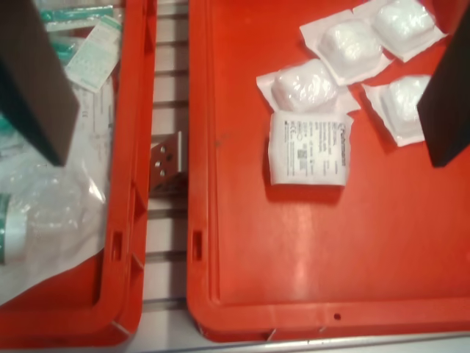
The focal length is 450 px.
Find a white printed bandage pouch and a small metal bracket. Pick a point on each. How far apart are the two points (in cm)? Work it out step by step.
White printed bandage pouch: at (309, 150), depth ~ 40.2 cm
Small metal bracket: at (169, 159), depth ~ 39.7 cm
Offset across the image ~ 12.6 cm
Depth offset = 40.2 - 39.7 = 0.5 cm
Distance = sqrt(offset across the image**2 + depth offset**2) = sqrt(12.6**2 + 0.5**2) = 12.6 cm
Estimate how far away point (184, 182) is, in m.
0.399
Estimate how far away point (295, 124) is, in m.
0.411
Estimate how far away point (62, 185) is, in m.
0.390
